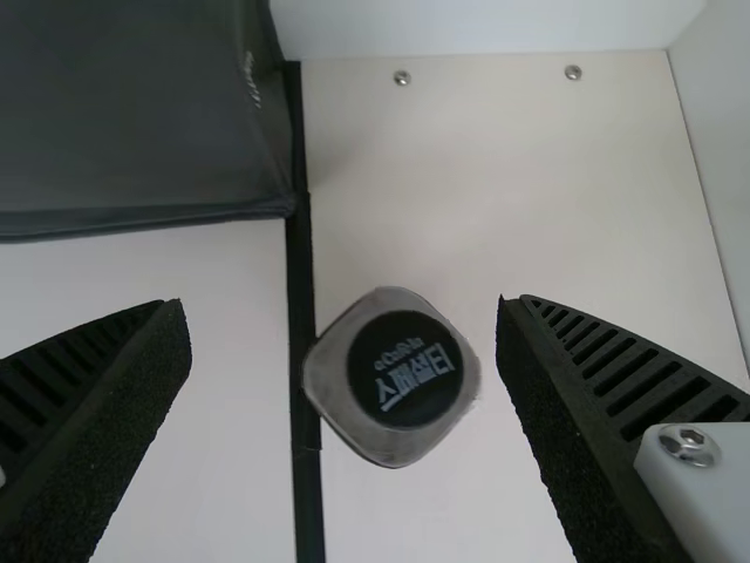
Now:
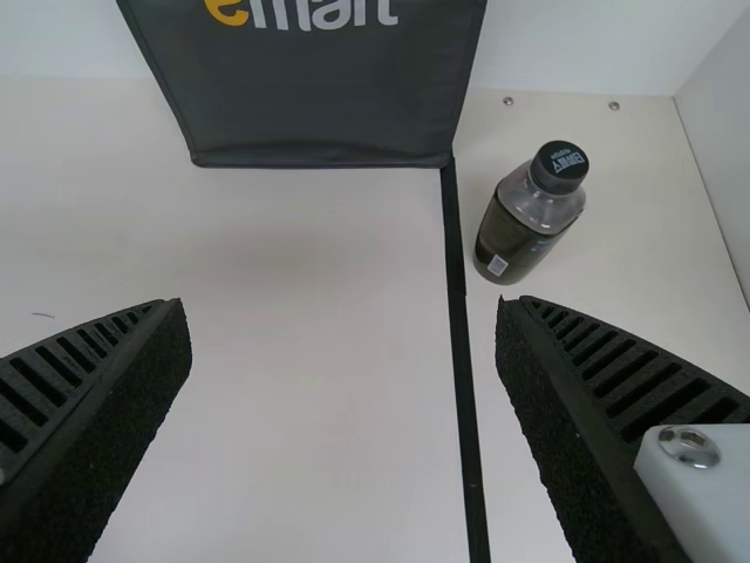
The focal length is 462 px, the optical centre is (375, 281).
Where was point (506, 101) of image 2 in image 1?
[399, 78]
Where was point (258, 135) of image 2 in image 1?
out of view
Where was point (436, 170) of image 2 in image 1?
[279, 221]
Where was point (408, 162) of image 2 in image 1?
[229, 214]
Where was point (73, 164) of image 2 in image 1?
out of view
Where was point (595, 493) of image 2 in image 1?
on the gripper
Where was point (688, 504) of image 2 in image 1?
on the gripper
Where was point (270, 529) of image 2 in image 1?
out of view
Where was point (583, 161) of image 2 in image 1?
[448, 365]
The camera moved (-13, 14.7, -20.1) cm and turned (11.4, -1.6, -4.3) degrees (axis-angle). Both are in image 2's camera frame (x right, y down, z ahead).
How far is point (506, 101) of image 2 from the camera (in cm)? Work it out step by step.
Same point in image 1: (399, 78)
Lens distortion: small
With the camera's turn undone = (399, 78) rotated by (-11.4, 1.6, 4.3) degrees = (421, 182)
Shift in x = 421 - 506 = -85 px
Pixels from centre = 421 - 375 = 46 px
Depth = (focal length * move right - pixels from centre * move ahead) / shift = (462 * (-13) - 46 * (-20.1)) / (-85) = (-6006 - (-924.6)) / (-85) = -5081.4 / (-85) = 59.8 cm
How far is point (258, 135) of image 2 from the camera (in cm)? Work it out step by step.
Same point in image 1: out of view, so can't triangulate
Depth ≈ 48.3 cm
